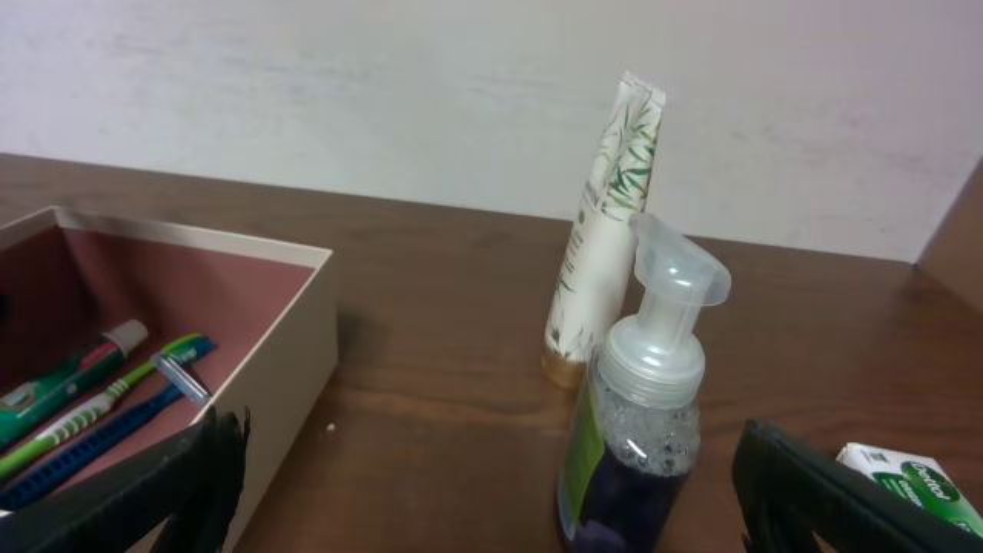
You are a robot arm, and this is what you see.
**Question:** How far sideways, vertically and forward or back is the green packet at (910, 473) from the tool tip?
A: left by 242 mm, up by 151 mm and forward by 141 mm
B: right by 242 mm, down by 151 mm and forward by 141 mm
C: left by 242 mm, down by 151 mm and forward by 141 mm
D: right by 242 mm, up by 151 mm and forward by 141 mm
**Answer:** B

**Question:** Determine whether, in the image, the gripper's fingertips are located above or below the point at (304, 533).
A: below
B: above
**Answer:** B

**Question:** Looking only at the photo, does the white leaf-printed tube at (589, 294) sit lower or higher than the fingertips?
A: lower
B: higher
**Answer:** B

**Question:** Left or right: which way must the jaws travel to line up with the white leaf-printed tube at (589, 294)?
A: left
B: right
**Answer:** B

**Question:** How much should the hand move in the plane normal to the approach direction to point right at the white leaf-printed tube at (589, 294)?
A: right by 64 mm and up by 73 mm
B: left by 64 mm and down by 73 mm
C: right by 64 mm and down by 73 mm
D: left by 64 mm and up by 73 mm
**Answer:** C

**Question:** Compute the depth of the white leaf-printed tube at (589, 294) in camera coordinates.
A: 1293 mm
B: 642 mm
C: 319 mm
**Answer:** C

